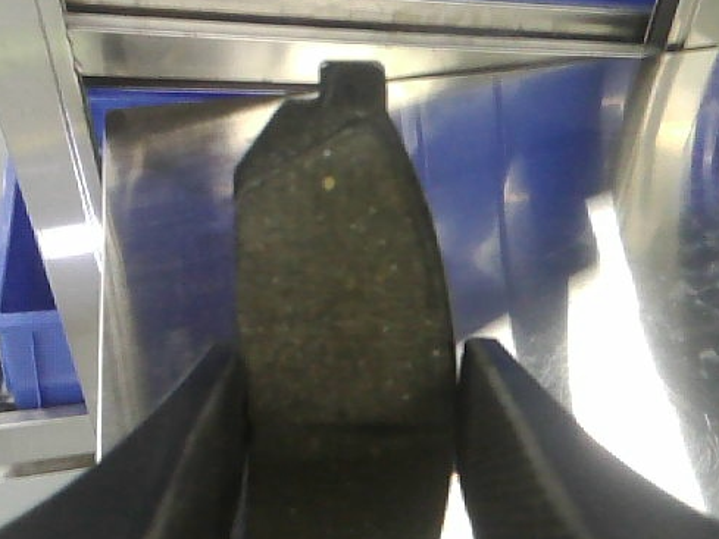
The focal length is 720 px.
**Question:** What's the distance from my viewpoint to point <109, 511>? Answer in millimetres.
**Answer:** 72 millimetres

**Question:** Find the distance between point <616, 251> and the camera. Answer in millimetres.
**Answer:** 482 millimetres

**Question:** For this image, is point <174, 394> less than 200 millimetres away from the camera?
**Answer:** Yes

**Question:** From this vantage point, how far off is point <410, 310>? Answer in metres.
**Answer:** 0.109 metres

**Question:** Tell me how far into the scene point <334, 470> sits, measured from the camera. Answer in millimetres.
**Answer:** 116 millimetres

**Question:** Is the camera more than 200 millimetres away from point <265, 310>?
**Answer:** No

